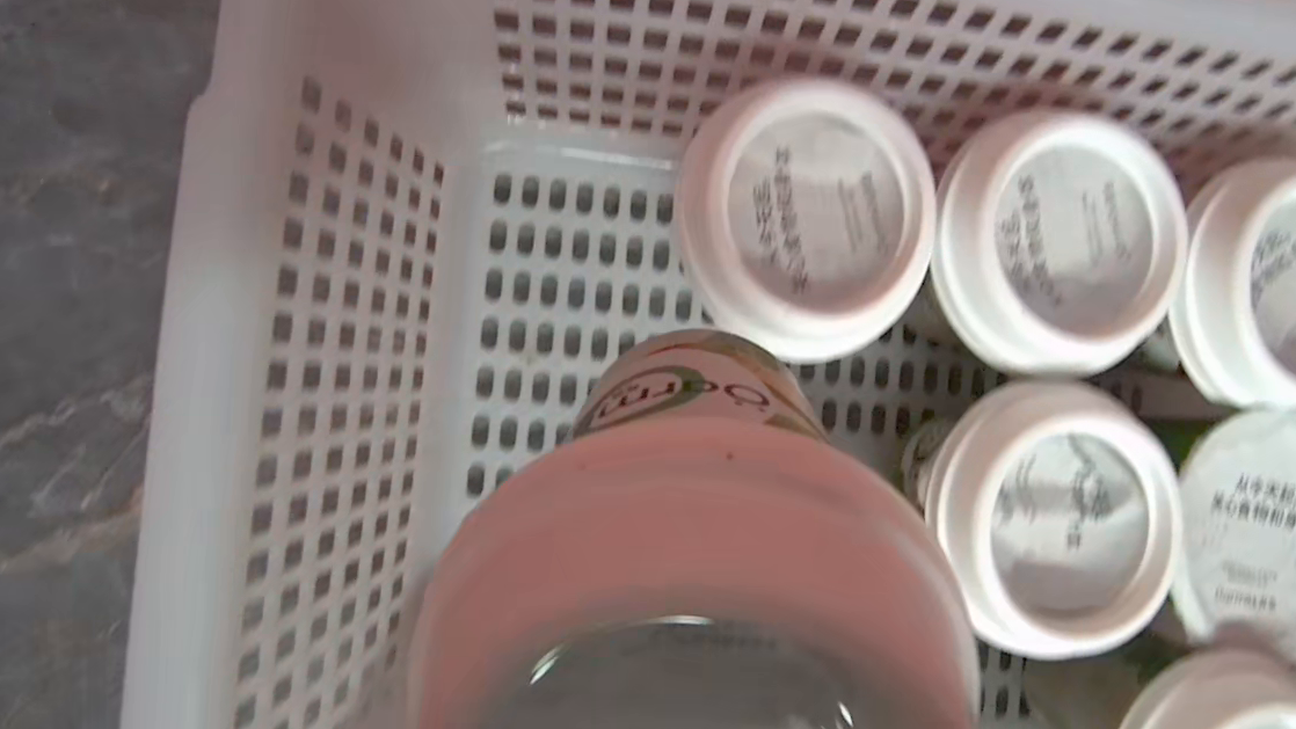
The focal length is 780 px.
In the real world, how wide is the white-lidded yogurt cup at (807,180)? (in m) Answer: 0.070
